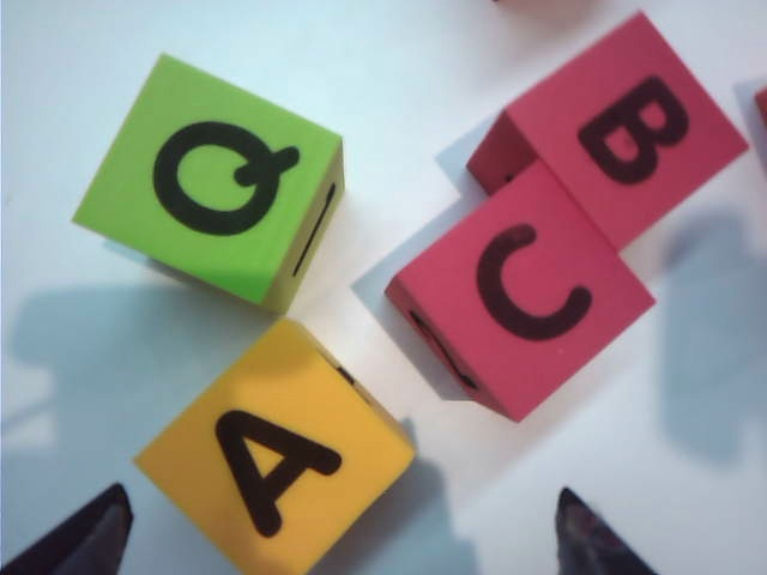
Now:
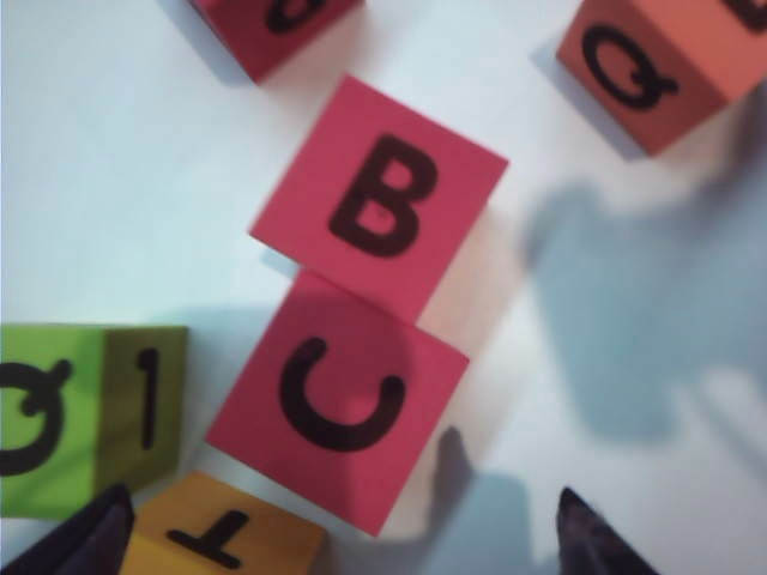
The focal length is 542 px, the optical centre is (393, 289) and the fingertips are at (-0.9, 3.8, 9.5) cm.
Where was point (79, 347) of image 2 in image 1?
[313, 145]
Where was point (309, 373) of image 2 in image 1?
[512, 254]
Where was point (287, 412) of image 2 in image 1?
[479, 280]
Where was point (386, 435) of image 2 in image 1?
[558, 338]
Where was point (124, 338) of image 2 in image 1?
[338, 160]
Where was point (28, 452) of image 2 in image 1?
[227, 218]
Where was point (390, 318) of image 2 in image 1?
[601, 237]
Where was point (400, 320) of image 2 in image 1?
[610, 243]
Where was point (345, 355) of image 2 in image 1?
[550, 253]
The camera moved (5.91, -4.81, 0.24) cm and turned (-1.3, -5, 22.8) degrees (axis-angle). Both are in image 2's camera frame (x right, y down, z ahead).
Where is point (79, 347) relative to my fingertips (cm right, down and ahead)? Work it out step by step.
In image 1: (313, 145)
Lens distortion: small
Without the rotation = (313, 145) rotated by (1.3, 5, -22.8) degrees = (308, 167)
Shift in x = 308 - 79 = 229 px
Pixels from centre = 308 - 393 = -85 px
Depth = (focal length * move right - pixels from centre * move ahead) / shift = (542 * 5.91 - (-85) * 0.24) / 229 = (3203.22 - (-20.4)) / 229 = 3223.62 / 229 = 14.1 cm
Right of the camera = (x - centre x) * depth / focal length = (79 - 393) * 14.1 / 542 = -8.2 cm
Down from the camera = (y - centre y) * depth / focal length = (347 - 289) * 14.1 / 542 = 1.5 cm
Offset = (right, down, depth) - fingertips = (-8.2, 1.5, 14.1) - (-0.9, 3.8, 9.5) = (-7.3, -2.3, 4.6) cm
Between the fingers? no
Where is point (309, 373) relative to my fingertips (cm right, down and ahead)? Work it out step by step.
In image 1: (512, 254)
Lens distortion: small
Without the rotation = (512, 254) rotated by (1.3, 5, -22.8) degrees = (536, 187)
Shift in x = 536 - 309 = 227 px
Pixels from centre = 536 - 393 = 143 px
Depth = (focal length * move right - pixels from centre * move ahead) / shift = (542 * 5.91 - 143 * 0.24) / 227 = (3203.22 - 34.32) / 227 = 3168.9 / 227 = 14.0 cm
Right of the camera = (x - centre x) * depth / focal length = (309 - 393) * 14.0 / 542 = -2.2 cm
Down from the camera = (y - centre y) * depth / focal length = (373 - 289) * 14.0 / 542 = 2.2 cm
Offset = (right, down, depth) - fingertips = (-2.2, 2.2, 14.0) - (-0.9, 3.8, 9.5) = (-1.3, -1.6, 4.5) cm
Between the fingers? no
